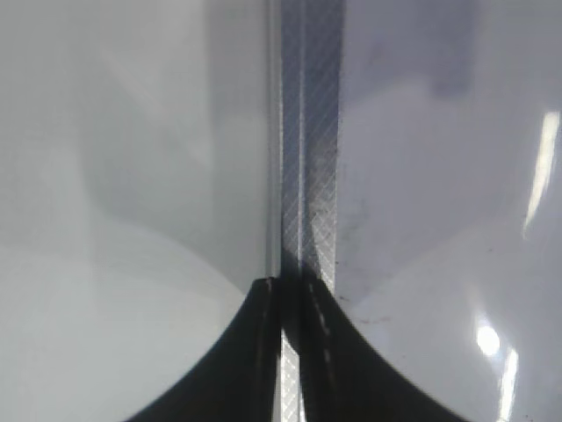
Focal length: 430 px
Operator: Work out how far the point at <46, 203> is from the camera's viewpoint. In centimetres, please.
Robot: 11.1 centimeters
Operator: Tell me how far it is between the point at <429, 223> and the point at <249, 114>. In centimetres, please.
Robot: 5.8 centimeters
Operator: Tell me: the point at <236, 402> or the point at <38, 82>, which is nearer the camera?
Robot: the point at <236, 402>
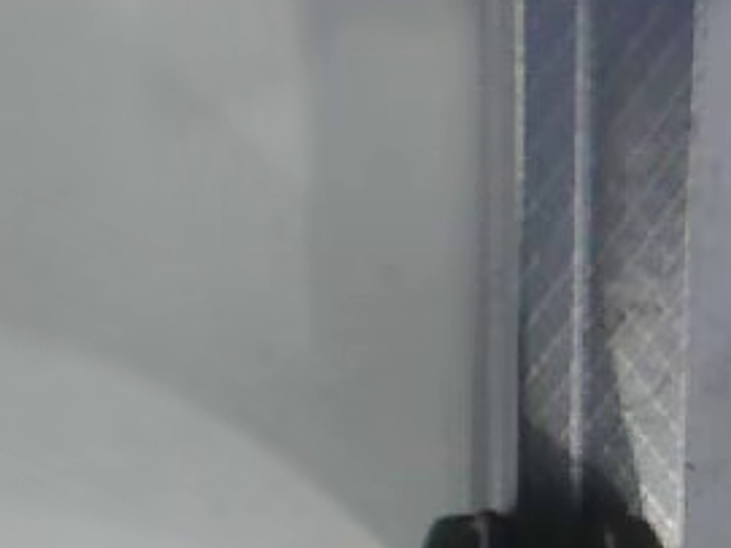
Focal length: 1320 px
Operator: Work out how far the point at <203, 489> is from the camera's viewpoint. In centimetres, please.
Robot: 12.4 centimeters
Operator: Tell me how far it is between the point at <187, 130> and the point at <500, 201>. In centimetres, please.
Robot: 2.7 centimeters
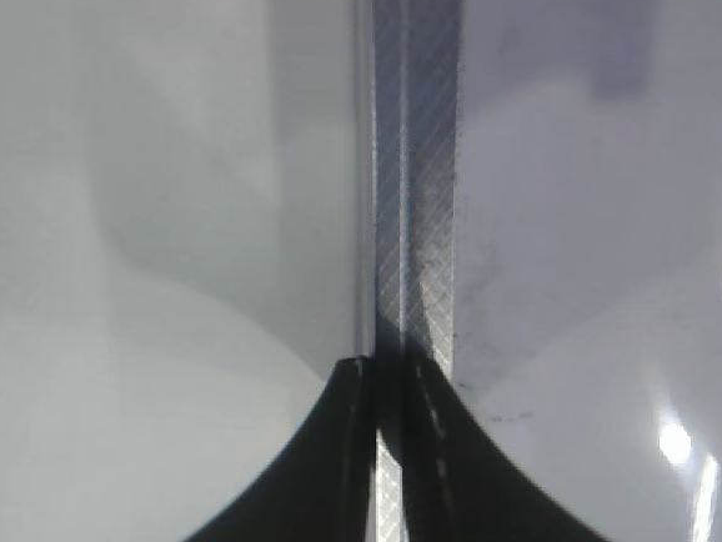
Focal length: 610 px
Operator: Work out how far the point at <703, 76> is from the camera's viewpoint. In centimetres, please.
Robot: 11.3 centimeters
Operator: Tell me how far it is between the point at <255, 304> and the point at <663, 216>. In centimetres, please.
Robot: 8.2 centimeters
